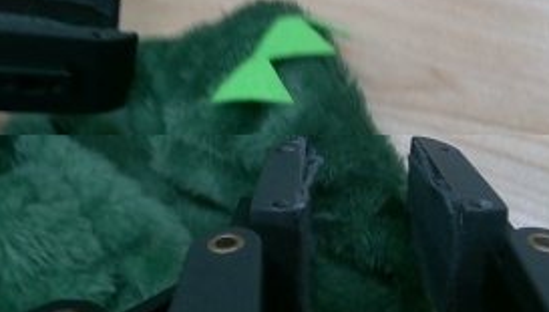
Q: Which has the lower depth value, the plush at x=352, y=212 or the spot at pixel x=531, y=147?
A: the plush at x=352, y=212
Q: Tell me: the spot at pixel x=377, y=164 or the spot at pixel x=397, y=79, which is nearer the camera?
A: the spot at pixel x=377, y=164
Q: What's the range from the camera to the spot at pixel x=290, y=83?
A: around 10.2 cm
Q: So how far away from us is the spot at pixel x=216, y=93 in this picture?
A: around 10.8 cm
